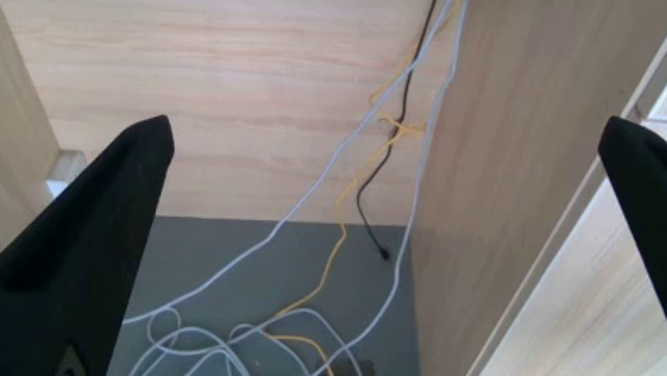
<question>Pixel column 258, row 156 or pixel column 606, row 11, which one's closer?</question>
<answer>Pixel column 606, row 11.</answer>
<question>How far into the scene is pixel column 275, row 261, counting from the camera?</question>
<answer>Around 51.3 in.</answer>
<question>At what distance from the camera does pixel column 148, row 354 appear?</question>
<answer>Around 46.6 in.</answer>
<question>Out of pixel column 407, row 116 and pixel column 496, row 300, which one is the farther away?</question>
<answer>Pixel column 407, row 116.</answer>
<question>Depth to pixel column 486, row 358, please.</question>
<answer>Around 29.9 in.</answer>
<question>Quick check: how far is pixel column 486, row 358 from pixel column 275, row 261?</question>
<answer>Around 25.4 in.</answer>
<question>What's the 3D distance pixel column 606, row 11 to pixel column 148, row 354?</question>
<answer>Around 42.1 in.</answer>
